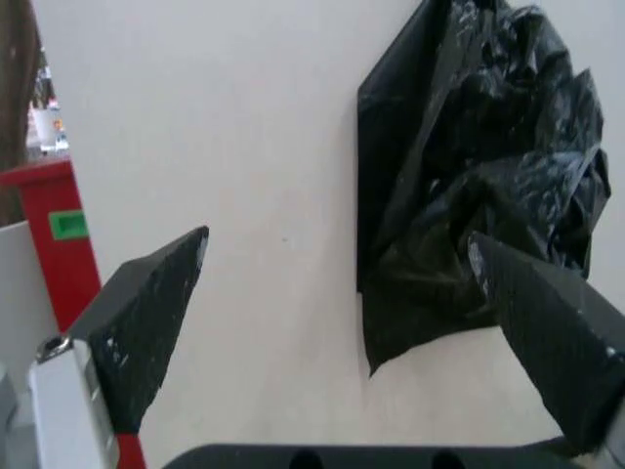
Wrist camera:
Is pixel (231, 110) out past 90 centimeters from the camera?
no

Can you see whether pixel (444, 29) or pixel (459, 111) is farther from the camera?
pixel (444, 29)

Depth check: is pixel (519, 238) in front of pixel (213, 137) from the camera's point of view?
yes

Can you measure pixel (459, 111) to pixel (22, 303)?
80.7 centimeters

